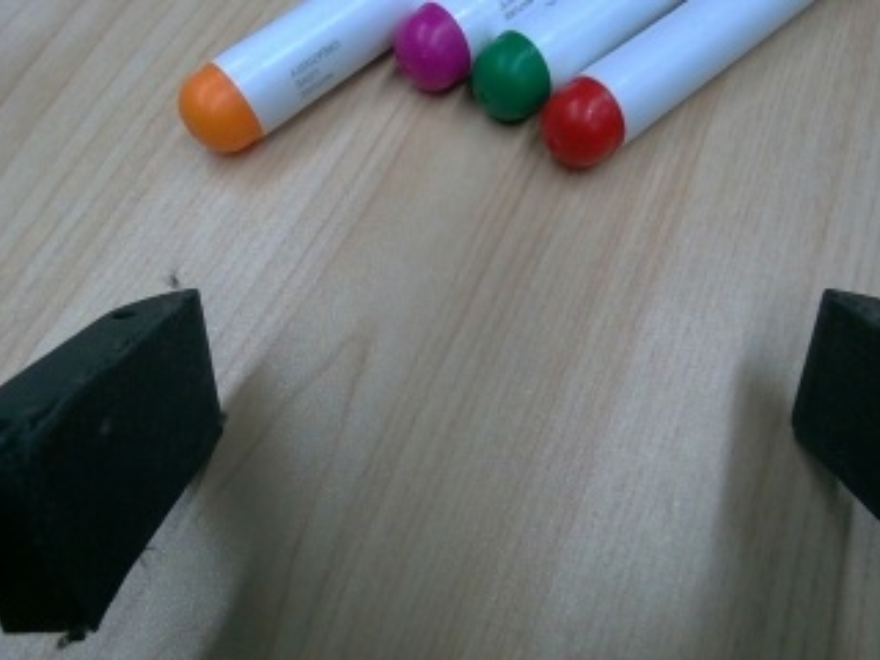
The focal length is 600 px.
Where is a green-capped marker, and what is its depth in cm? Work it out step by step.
Location: (512, 75)
Edge pixels: (487, 50), (537, 112)
Apparent span = √((537 - 487)² + (112 - 50)²) = 80 px
Physical span ≈ 1.4 cm
Distance = focal length × physical span / apparent span = 600 × 1.4 / 80 = 10.5 cm
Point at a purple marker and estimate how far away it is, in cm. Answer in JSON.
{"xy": [452, 28], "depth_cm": 10.9}
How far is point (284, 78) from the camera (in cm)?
10.6
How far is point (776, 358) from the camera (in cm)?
10.0
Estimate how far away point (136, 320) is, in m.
0.068
